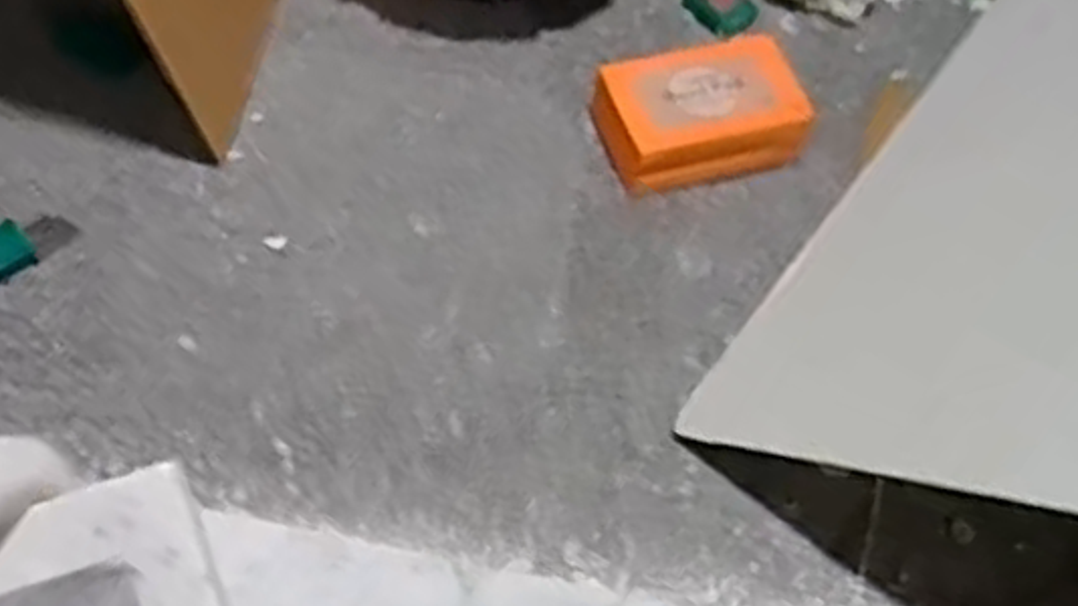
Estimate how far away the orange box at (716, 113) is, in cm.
62.1
